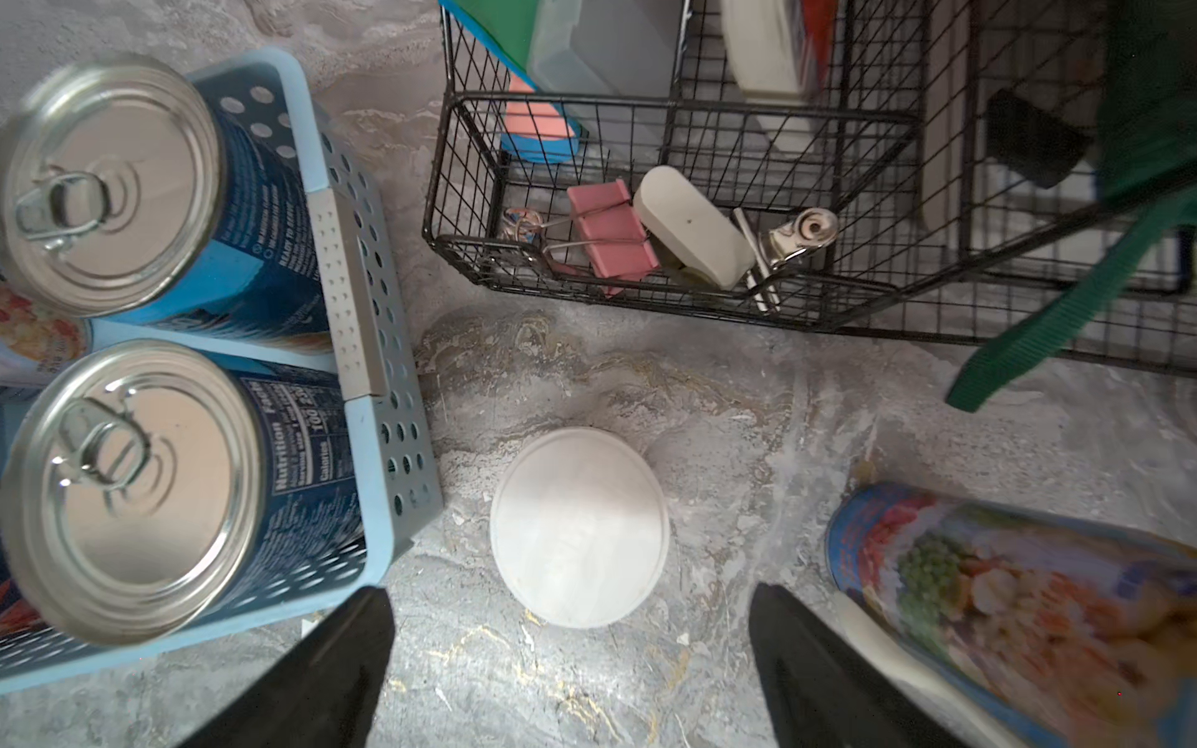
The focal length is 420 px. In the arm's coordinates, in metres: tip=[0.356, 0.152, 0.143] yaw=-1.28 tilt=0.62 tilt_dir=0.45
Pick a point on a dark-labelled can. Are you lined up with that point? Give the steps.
Dark-labelled can: pixel (176, 487)
Spot straight below the gripper: (599, 544)
Error right in the image ≈ -0.132 m
Error up in the image ≈ 0.021 m
Image right, in the arm's axes = (cos(yaw), sin(yaw)) = (cos(-1.28), sin(-1.28)) = (0.287, -0.958)
Image up, in the arm's axes = (-sin(yaw), cos(yaw)) = (0.958, 0.287)
Move = error right × image right + error up × image up = -0.132 × (0.287, -0.958) + 0.021 × (0.958, 0.287) = (-0.018, 0.132) m
Goal = tip + move = (0.356, 0.152) + (-0.018, 0.132) = (0.338, 0.284) m
Length of the move = √((-0.018)² + 0.132²) = 0.133 m
Lined up (within 0.02 m)? 0.133 ≥ 0.02, so no
